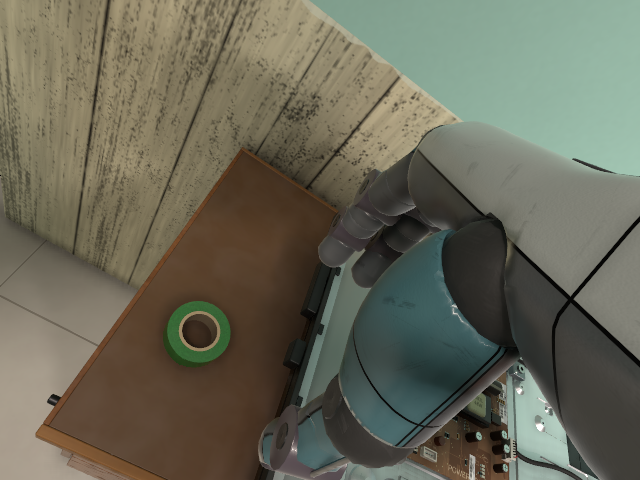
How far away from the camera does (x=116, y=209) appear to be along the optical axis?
809mm

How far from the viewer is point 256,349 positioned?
1.488ft

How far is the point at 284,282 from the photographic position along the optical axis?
51.4 cm

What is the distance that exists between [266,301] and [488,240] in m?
0.415

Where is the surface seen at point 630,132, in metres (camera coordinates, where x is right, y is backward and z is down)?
(0.323, -0.437, -0.112)

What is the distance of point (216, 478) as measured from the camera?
0.376 metres

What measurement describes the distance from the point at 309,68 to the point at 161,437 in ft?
1.352

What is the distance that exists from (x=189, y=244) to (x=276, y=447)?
353mm

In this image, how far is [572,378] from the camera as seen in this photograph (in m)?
0.071

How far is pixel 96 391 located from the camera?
0.362 meters

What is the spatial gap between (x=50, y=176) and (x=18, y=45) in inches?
10.61

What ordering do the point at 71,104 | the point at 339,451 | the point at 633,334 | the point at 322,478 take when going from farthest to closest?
1. the point at 71,104
2. the point at 322,478
3. the point at 339,451
4. the point at 633,334

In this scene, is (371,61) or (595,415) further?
(371,61)

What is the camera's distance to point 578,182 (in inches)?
3.28

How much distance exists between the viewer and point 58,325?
35.86 inches

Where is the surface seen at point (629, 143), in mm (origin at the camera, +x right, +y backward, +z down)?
(328, -445, -102)

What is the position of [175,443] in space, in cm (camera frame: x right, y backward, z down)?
(-12.8, -37.3, 18.1)

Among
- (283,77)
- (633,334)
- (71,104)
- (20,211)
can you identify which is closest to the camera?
(633,334)

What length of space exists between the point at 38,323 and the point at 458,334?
103.1 cm

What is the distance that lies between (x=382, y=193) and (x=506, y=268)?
10.6 centimetres

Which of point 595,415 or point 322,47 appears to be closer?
point 595,415

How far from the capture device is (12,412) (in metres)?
0.803

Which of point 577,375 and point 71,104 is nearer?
point 577,375
